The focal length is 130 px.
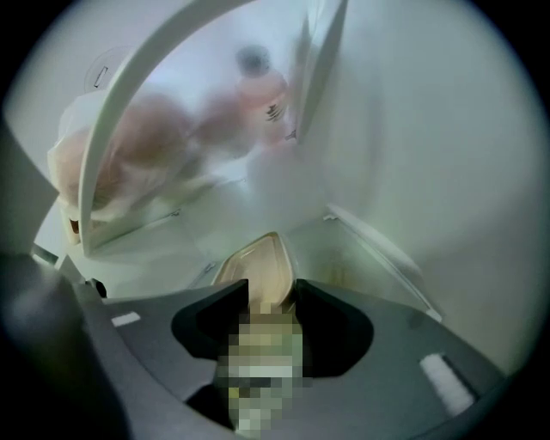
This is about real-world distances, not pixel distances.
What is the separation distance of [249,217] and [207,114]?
26.1 centimetres

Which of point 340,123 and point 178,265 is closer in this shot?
point 340,123

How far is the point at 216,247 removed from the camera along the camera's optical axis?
0.370 m

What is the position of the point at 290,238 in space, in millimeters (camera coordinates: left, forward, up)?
(-39, 325, -50)

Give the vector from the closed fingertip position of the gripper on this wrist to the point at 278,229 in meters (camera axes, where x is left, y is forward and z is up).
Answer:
(-0.016, 0.223, 0.027)

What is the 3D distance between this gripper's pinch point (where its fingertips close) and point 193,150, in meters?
0.151

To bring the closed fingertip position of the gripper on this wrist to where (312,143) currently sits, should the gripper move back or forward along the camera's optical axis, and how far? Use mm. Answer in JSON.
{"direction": "forward", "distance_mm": 77}

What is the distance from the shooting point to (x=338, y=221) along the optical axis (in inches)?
10.03

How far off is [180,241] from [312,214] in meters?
0.366

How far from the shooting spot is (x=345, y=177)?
0.458ft

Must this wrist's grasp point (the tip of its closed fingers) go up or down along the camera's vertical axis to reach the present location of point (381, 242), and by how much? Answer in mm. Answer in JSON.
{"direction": "up", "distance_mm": 28}

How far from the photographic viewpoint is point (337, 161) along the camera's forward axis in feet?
0.453

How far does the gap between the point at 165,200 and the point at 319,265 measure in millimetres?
323

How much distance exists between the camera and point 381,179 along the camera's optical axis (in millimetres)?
78

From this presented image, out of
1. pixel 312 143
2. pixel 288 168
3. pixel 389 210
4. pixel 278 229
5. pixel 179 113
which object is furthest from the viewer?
pixel 278 229

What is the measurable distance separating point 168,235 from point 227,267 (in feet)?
0.820

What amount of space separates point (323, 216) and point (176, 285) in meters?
0.400

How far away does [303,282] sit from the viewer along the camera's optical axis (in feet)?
0.283

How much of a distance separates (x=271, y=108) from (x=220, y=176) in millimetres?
207

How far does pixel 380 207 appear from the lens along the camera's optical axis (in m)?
0.095

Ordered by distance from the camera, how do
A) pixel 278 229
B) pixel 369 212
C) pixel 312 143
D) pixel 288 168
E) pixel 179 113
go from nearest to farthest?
1. pixel 179 113
2. pixel 369 212
3. pixel 312 143
4. pixel 288 168
5. pixel 278 229

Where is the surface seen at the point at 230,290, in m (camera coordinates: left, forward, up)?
(0.028, 0.075, -0.046)

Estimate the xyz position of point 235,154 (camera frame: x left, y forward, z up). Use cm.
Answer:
(6.6, 20.3, 11.1)

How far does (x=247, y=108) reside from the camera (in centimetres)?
9.8

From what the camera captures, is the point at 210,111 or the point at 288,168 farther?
the point at 288,168

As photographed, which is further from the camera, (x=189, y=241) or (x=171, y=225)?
(x=189, y=241)

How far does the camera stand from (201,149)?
4.99 inches
